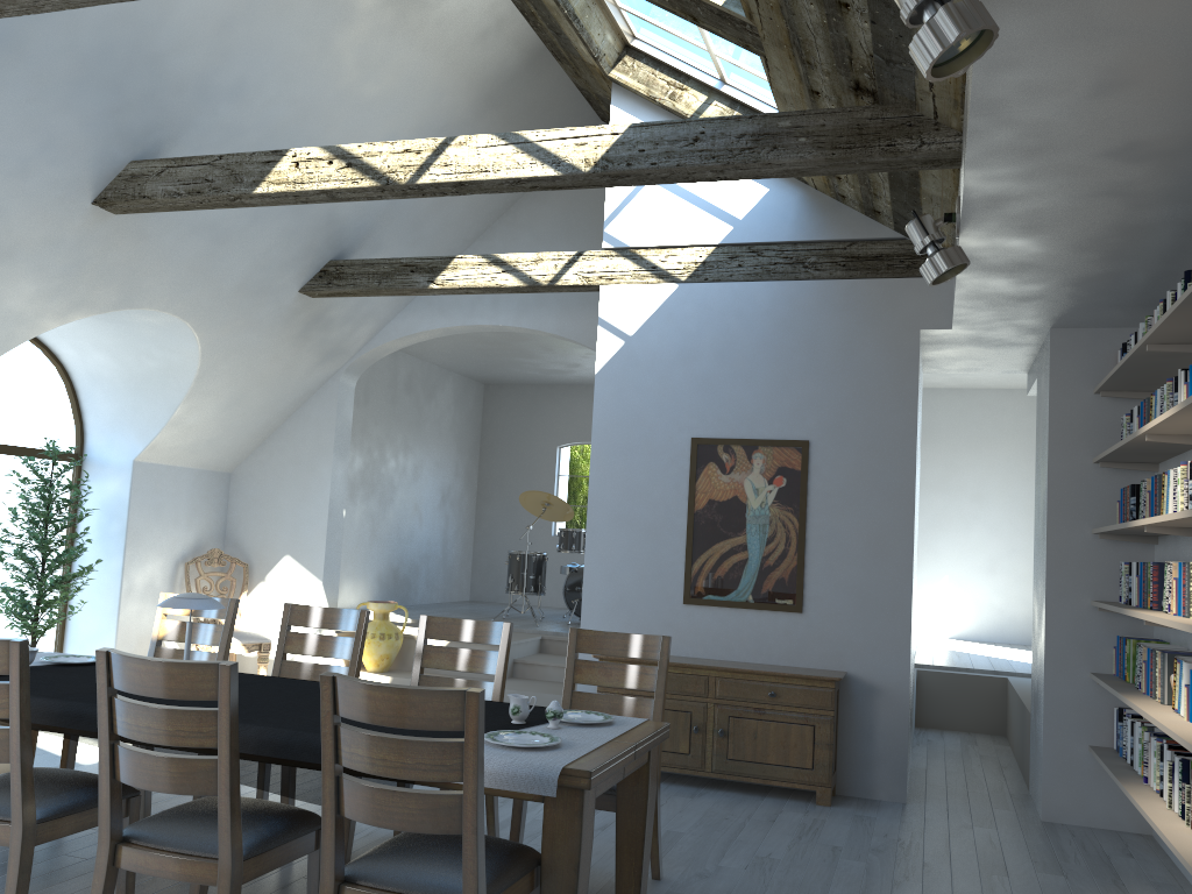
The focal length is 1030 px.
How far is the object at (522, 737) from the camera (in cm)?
328.2
